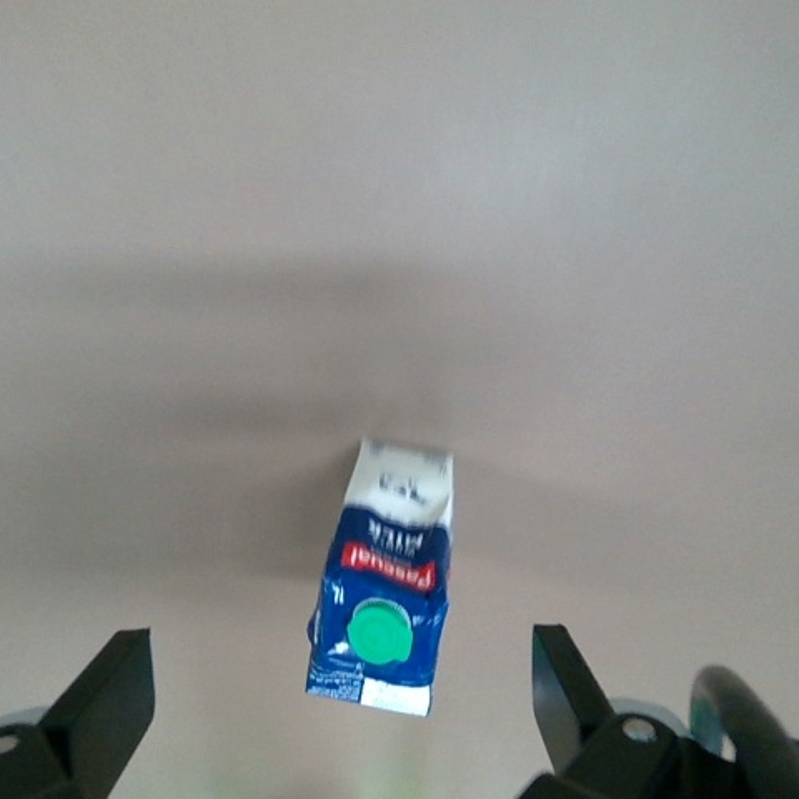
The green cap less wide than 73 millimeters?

Yes.

